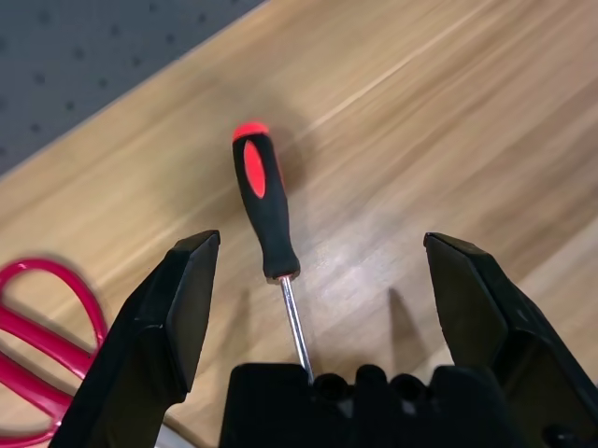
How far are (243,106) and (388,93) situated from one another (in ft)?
0.280

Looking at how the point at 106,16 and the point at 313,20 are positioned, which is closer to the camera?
the point at 106,16

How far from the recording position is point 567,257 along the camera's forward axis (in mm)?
178

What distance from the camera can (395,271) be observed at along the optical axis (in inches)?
7.27

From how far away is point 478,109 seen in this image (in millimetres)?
205

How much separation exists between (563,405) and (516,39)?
21.9 cm

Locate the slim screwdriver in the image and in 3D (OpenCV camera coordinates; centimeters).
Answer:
[263, 210], at (-1.6, -0.7, 18.0)

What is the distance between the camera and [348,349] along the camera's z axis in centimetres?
17.6

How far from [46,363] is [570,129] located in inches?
11.84

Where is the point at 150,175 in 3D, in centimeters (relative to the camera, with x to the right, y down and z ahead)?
(-8.5, -2.9, 21.4)

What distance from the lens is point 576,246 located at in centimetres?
17.9

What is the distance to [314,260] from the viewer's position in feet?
0.625

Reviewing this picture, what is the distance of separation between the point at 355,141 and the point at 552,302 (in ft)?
0.413

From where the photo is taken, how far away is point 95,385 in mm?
66

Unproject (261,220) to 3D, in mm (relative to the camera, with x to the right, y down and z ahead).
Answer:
(-18, -2, 180)

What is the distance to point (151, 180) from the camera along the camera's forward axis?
0.213 metres

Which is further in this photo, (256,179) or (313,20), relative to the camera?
(313,20)
